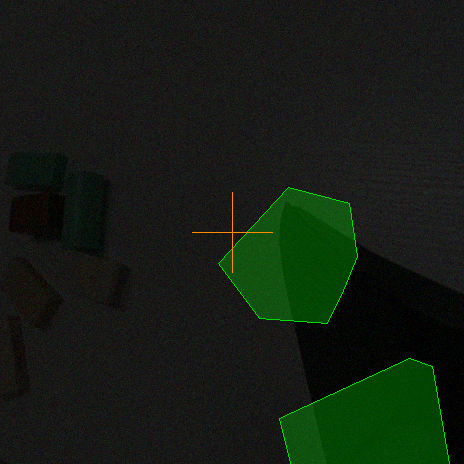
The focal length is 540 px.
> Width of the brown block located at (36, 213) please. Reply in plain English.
That'd be about 33 millimeters.
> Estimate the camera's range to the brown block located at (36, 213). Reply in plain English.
436 millimeters or so.
